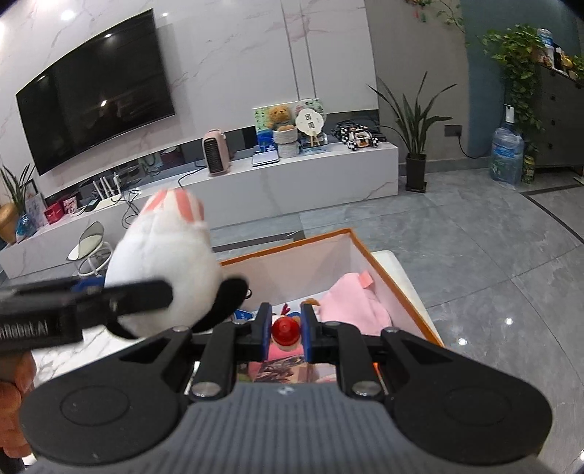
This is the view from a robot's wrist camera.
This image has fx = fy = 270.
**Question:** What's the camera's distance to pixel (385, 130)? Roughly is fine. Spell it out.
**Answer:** one hundred fifty-six centimetres

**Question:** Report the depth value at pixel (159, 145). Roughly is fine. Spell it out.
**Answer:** one hundred forty-nine centimetres

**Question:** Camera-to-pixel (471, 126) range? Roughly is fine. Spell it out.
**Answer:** one hundred fifty-five centimetres

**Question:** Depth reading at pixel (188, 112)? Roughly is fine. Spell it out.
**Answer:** one hundred forty-one centimetres

